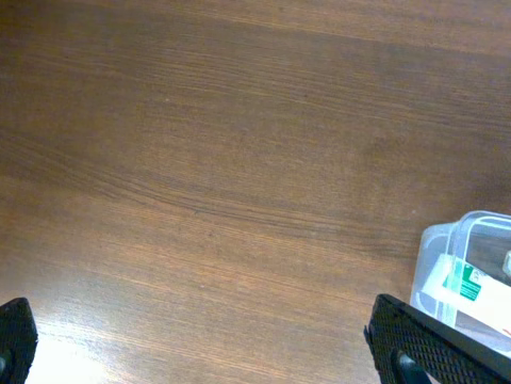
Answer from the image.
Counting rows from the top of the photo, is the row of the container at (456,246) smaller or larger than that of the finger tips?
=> The row number is smaller for the container at (456,246).
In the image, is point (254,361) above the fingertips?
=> No.
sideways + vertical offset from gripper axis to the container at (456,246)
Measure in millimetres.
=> Aligning the claw with the container at (456,246) in the gripper's own frame takes 245 mm right and 123 mm down.
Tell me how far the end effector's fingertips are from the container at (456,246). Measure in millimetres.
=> The Euclidean distance from the gripper fingertips to the container is 344 mm.
